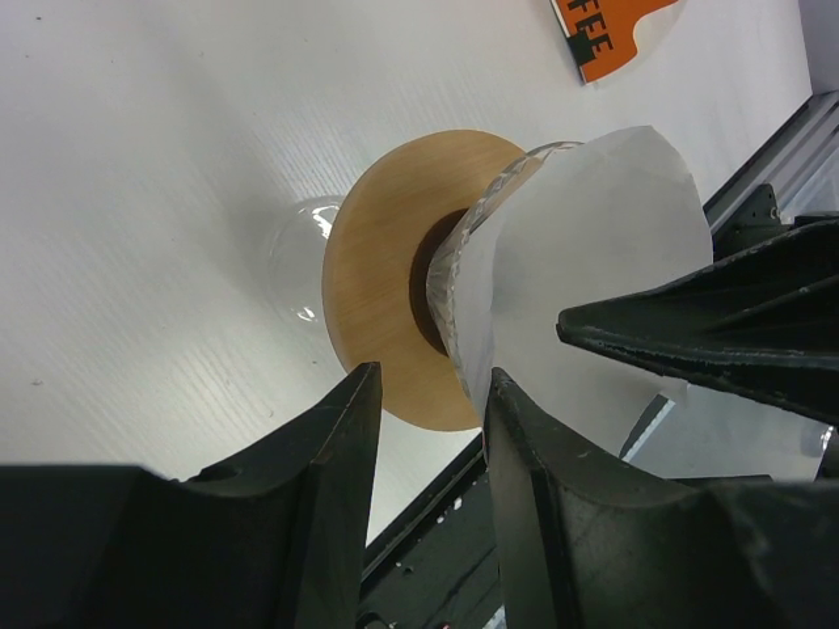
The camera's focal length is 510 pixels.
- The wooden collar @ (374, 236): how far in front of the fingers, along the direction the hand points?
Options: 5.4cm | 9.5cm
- 5.4cm
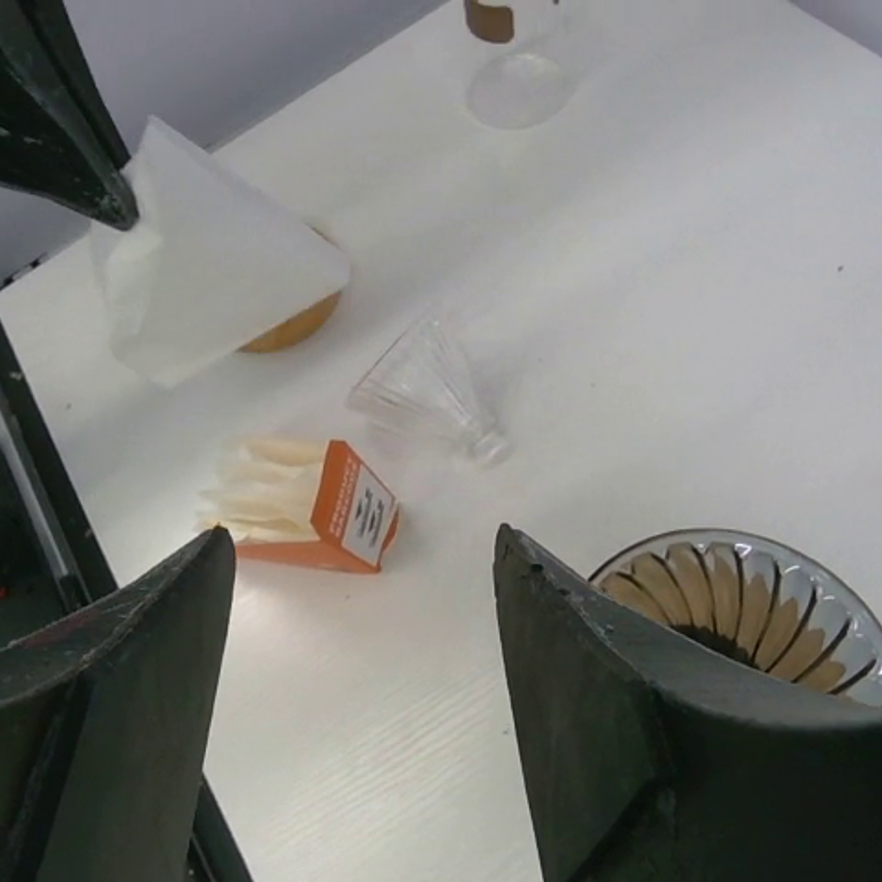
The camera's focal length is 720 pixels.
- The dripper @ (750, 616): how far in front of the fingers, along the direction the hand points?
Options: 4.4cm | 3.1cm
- 4.4cm
